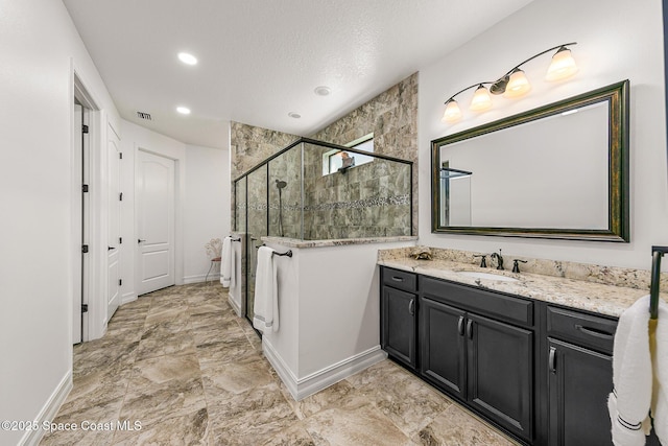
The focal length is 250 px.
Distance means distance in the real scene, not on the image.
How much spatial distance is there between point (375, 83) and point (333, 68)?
0.53 metres

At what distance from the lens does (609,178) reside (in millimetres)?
1452

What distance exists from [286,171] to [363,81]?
139cm

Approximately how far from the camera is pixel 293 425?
4.99 ft

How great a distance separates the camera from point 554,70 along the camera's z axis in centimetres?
159

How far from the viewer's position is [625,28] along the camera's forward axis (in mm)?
1426

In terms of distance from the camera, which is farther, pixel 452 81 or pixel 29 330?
pixel 452 81

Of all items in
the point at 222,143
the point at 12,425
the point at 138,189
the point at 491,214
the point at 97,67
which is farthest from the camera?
the point at 222,143

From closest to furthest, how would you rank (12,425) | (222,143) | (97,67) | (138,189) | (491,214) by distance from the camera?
1. (12,425)
2. (491,214)
3. (97,67)
4. (138,189)
5. (222,143)

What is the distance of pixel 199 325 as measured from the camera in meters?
2.97

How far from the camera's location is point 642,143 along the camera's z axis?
137 cm

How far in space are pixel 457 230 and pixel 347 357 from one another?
1432 mm

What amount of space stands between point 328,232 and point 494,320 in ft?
5.32

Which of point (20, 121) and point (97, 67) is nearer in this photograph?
point (20, 121)

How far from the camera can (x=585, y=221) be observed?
1.54m

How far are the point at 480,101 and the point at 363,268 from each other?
5.35 feet

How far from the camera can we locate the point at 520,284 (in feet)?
4.74

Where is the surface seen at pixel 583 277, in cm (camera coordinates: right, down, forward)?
(154, 33, 154)

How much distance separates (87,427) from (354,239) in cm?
205

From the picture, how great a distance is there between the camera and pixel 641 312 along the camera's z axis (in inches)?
32.5

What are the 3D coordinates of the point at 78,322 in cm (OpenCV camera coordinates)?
(-241, 94, 236)

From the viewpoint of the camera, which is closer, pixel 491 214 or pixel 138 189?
pixel 491 214

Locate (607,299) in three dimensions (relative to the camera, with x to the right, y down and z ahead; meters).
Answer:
(1.29, 0.36, 1.18)
